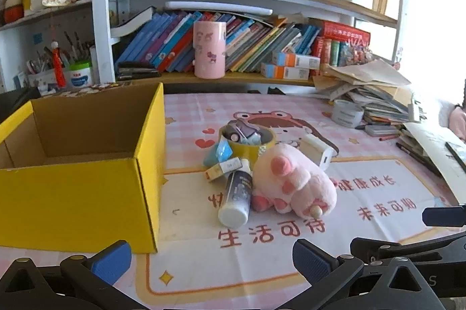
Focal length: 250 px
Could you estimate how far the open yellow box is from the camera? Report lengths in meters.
approximately 0.18 m
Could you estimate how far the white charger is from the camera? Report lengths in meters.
approximately 0.36 m
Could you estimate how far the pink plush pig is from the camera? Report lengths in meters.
approximately 0.26 m
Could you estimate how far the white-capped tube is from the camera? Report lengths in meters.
approximately 0.27 m
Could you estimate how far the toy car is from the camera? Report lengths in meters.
approximately 0.37 m
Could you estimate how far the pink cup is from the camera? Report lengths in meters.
approximately 0.59 m
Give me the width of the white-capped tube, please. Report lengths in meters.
approximately 0.03 m
